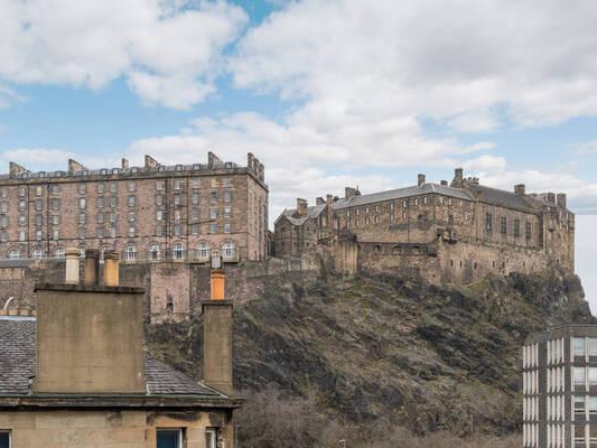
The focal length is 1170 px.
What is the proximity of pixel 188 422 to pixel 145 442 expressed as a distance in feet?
2.36

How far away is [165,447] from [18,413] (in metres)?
2.12

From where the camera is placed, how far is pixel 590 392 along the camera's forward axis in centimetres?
7817

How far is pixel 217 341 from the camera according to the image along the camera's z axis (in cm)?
1786

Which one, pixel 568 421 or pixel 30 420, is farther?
pixel 568 421

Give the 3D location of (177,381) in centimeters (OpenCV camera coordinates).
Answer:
(-173, 225, 1668)

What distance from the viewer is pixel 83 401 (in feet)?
49.7

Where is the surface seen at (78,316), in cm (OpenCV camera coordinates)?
(-290, 122, 1538)

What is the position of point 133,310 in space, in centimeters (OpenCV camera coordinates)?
(-222, 117, 1569)

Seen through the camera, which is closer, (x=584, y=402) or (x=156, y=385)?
(x=156, y=385)

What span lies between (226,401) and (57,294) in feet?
9.37

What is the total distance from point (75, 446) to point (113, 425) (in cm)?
57

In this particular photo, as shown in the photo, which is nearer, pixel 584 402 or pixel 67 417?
pixel 67 417

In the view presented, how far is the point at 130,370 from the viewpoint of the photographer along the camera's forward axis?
15.6m

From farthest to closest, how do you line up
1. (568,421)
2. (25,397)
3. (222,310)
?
(568,421), (222,310), (25,397)

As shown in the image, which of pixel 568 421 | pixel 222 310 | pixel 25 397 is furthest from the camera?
pixel 568 421

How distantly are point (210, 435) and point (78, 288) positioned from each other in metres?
2.88

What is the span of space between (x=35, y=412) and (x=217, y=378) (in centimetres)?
351

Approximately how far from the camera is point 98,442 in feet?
50.3

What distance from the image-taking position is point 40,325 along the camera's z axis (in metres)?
15.2

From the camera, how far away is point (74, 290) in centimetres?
1533

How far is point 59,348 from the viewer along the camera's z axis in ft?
50.0

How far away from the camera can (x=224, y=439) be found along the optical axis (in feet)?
53.8
